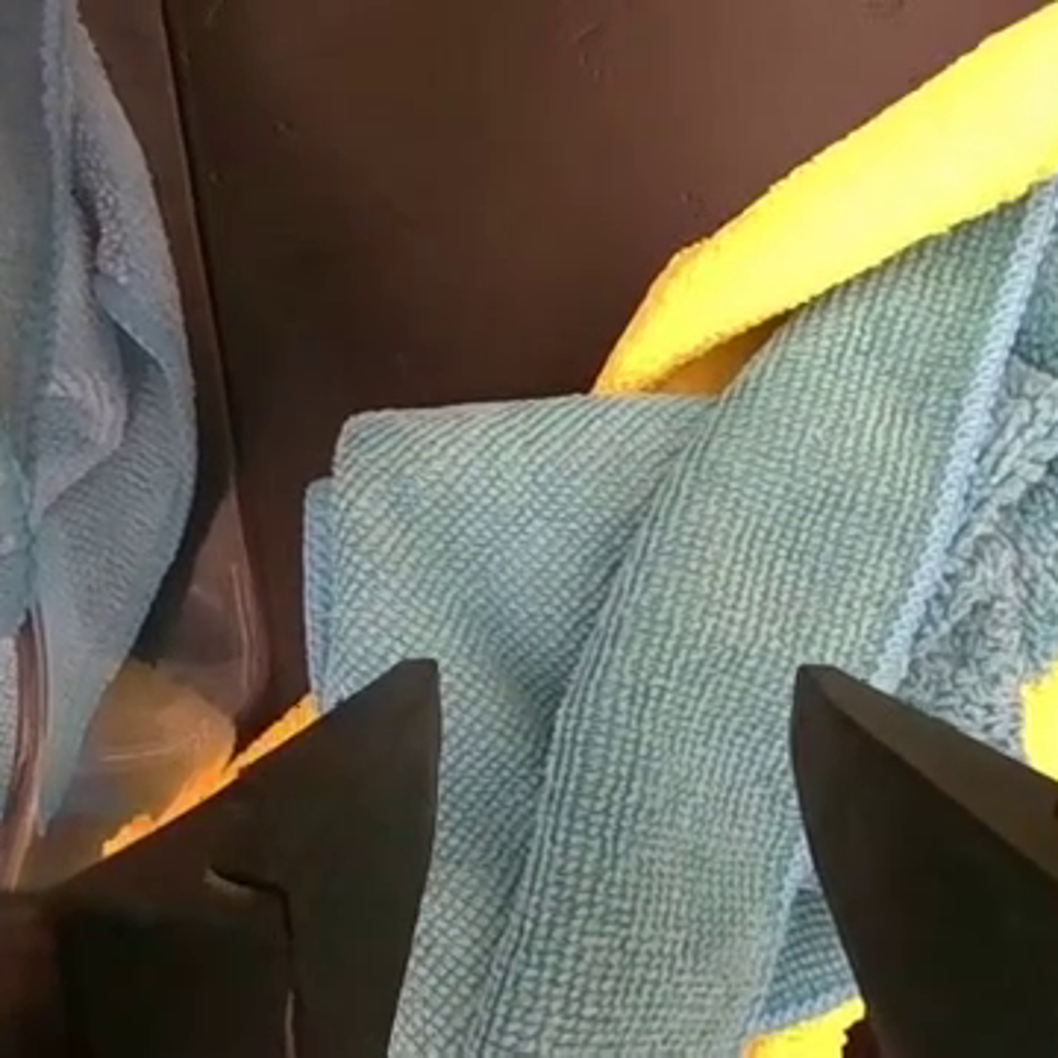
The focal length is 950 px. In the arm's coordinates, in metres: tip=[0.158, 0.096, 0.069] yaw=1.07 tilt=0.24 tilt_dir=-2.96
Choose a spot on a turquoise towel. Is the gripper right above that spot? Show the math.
Turquoise towel: at (771, 589)
Where the gripper would land: (638, 648)
Offset right in the image: about 0.017 m
Offset up in the image: about 0.008 m
Image right, in the arm's axes = (cos(yaw), sin(yaw)) = (cos(1.07), sin(1.07)) = (0.480, 0.877)
Image up, in the arm's axes = (-sin(yaw), cos(yaw)) = (-0.877, 0.480)
Move = offset right * image right + offset up * image up = 0.017 * (0.480, 0.877) + 0.008 * (-0.877, 0.480) = (0.001, 0.019) m
Goal = tip + move = (0.158, 0.096) + (0.001, 0.019) = (0.159, 0.115) m
Distance to move = sqrt(0.001^2 + 0.019^2) = 0.019 m
Lined up (within 0.02 m)? 0.019 < 0.02, so yes
